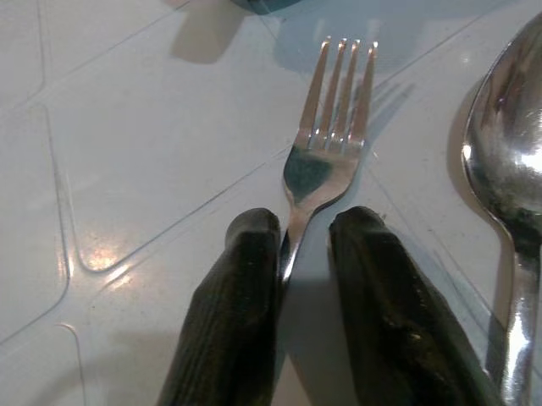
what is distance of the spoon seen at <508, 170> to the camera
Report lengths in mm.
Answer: About 94mm
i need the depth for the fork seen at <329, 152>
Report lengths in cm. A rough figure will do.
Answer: About 11cm
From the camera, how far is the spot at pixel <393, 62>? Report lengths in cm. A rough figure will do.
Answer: About 13cm
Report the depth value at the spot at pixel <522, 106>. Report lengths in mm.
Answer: About 97mm
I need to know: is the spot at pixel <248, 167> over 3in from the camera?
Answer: Yes
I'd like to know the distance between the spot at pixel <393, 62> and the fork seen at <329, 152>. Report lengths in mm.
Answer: About 45mm
